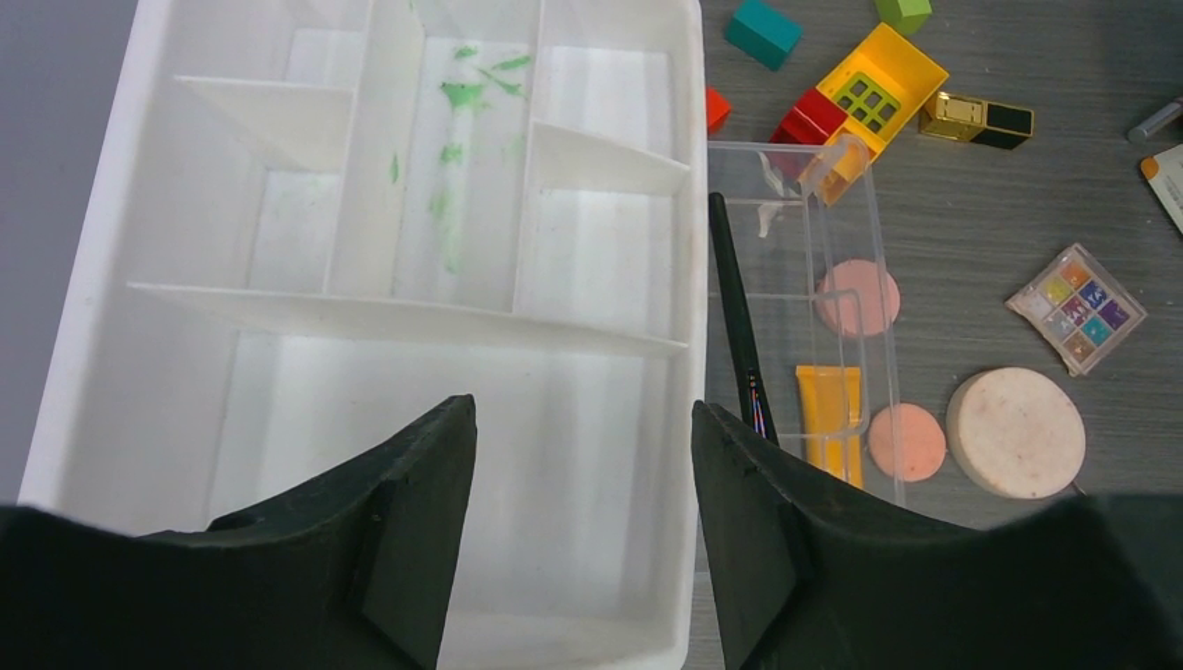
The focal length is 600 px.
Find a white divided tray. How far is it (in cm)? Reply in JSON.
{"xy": [396, 231], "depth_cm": 21.0}
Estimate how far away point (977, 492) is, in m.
0.410
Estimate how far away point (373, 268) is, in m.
0.198
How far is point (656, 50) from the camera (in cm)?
23.1
